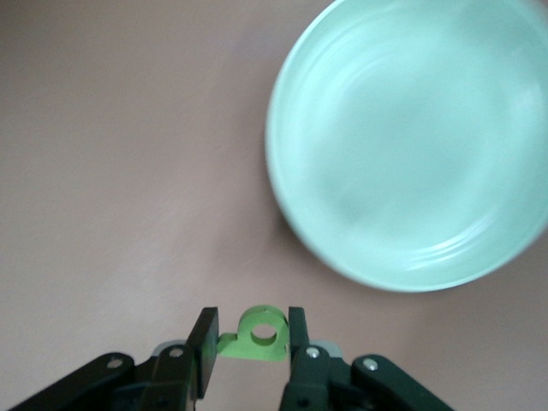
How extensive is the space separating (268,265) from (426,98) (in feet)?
0.518

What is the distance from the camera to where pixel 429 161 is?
227mm

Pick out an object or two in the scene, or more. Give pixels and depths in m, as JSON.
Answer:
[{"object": "green plate", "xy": [411, 145], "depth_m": 0.225}]

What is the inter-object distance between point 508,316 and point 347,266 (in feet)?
0.463

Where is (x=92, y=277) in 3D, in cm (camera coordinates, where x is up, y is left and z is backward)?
(-5.0, 12.8, -23.0)

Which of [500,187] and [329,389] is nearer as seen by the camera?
[329,389]

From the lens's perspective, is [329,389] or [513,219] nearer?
[329,389]

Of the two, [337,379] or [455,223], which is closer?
[337,379]

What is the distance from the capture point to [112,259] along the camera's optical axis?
9.05 inches

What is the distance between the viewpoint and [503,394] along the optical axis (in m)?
0.254

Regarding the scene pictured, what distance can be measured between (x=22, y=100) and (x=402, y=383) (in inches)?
10.48

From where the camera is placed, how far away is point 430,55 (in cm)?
21.8

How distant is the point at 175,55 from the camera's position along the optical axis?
0.713 feet

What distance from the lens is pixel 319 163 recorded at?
22.2cm

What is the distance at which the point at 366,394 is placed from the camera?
10.1cm

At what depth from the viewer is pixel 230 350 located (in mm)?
157

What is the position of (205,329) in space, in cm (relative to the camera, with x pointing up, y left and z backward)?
(-5.1, 2.9, -13.8)

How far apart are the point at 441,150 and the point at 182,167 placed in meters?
0.178
